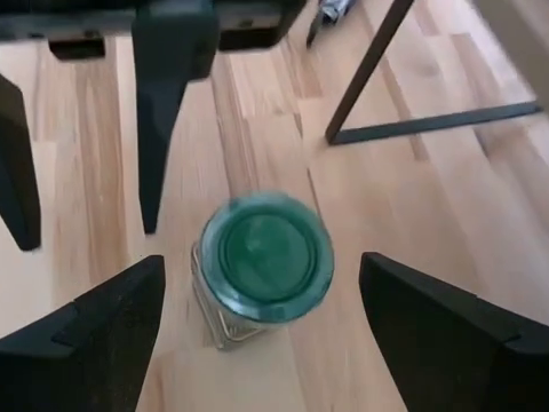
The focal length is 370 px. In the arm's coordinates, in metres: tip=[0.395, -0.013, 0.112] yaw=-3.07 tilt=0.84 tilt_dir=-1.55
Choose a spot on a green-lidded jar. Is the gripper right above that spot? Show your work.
Green-lidded jar: at (265, 262)
Where the gripper would land: (260, 281)
Error right in the image ≈ 0.001 m
Error up in the image ≈ 0.006 m
Image right, in the arm's axes = (cos(yaw), sin(yaw)) = (cos(-3.07), sin(-3.07)) = (-0.997, -0.072)
Image up, in the arm's axes = (-sin(yaw), cos(yaw)) = (0.072, -0.997)
Move = error right · image right + error up · image up = 0.001 · (-0.997, -0.072) + 0.006 · (0.072, -0.997) = (-0.001, -0.006) m
New position = tip + move = (0.395, -0.013) + (-0.001, -0.006) = (0.394, -0.019) m
Length of the move = √((-0.001)² + (-0.006)²) = 0.006 m
Lined up (within 0.02 m)? 0.006 < 0.02, so yes
